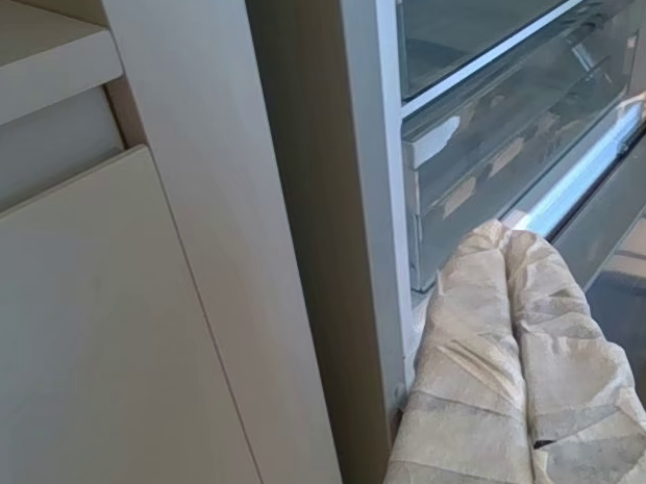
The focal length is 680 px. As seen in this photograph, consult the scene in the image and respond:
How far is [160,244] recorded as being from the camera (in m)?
0.33

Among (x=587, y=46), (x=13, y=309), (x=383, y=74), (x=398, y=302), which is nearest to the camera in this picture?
(x=13, y=309)

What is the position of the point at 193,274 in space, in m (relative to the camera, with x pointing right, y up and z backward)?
(-0.063, -0.017, -0.346)

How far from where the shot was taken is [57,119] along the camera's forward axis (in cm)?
28.2

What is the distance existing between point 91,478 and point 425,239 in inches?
10.79

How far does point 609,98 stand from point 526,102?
0.21m

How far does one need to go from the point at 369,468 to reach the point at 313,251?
236 mm

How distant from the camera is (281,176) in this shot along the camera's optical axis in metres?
0.41

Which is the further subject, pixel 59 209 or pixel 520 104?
pixel 520 104

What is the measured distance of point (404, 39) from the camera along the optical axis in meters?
0.41

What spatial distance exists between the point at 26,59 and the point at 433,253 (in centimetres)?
32.9

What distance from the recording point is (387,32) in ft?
1.21

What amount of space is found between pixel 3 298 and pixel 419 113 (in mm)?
270

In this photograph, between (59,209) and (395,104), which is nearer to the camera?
(59,209)

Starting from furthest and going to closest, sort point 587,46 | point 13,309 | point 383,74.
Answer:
point 587,46 > point 383,74 > point 13,309

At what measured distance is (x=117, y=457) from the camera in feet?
1.15

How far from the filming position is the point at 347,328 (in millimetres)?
469

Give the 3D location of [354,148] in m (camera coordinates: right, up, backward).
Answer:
(0.018, 0.050, -0.376)

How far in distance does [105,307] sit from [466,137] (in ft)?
0.98

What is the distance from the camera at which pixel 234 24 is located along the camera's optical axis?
0.32 m

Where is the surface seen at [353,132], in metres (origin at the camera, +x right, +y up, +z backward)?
(0.017, 0.058, -0.371)

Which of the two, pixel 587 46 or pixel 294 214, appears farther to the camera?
pixel 587 46

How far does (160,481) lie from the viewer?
0.38 m
